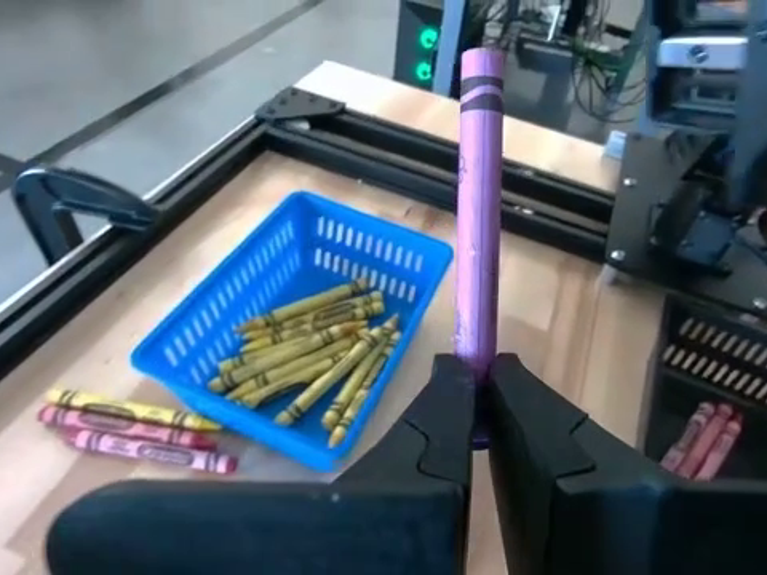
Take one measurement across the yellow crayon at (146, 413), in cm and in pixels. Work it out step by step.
Real span ≈ 9.3 cm
Edge pixels: (46, 394), (219, 427)
Apparent span = √((219 - 46)² + (427 - 394)²) = 176 px
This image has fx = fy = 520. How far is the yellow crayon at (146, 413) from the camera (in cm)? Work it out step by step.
Depth = focal length × real span / apparent span = 520 × 9.3 / 176 = 27.5 cm
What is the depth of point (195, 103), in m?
2.09
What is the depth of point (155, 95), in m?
2.09
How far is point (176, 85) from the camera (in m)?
2.17
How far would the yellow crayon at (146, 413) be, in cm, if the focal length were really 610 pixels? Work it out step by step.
Depth = focal length × real span / apparent span = 610 × 9.3 / 176 = 32.2 cm
